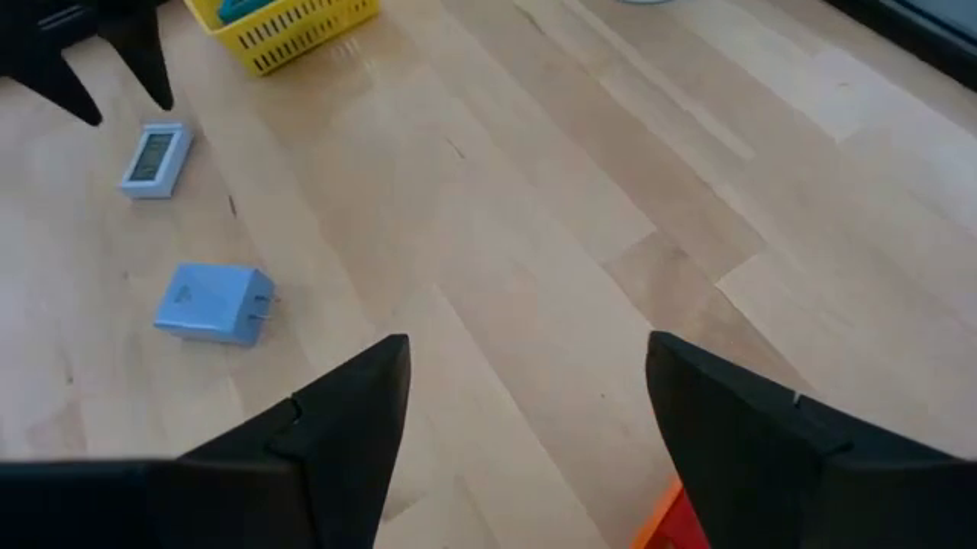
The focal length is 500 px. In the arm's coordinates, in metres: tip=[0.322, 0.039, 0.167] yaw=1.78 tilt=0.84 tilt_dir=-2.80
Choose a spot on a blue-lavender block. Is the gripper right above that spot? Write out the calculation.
Blue-lavender block: at (216, 304)
Going straight down, the gripper lands at: (554, 455)
Error right in the picture ≈ -0.201 m
Error up in the picture ≈ 0.086 m
Picture right, in the arm's axes = (cos(yaw), sin(yaw)) = (cos(1.78), sin(1.78)) = (-0.208, 0.978)
Picture up, in the arm's axes = (-sin(yaw), cos(yaw)) = (-0.978, -0.208)
Move = error right × picture right + error up × picture up = -0.201 × (-0.208, 0.978) + 0.086 × (-0.978, -0.208) = (-0.042, -0.214) m
New position = tip + move = (0.322, 0.039) + (-0.042, -0.214) = (0.280, -0.175) m
Length of the move = √((-0.042)² + (-0.214)²) = 0.218 m
Lined up (within 0.02 m)? 0.218 ≥ 0.02, so no
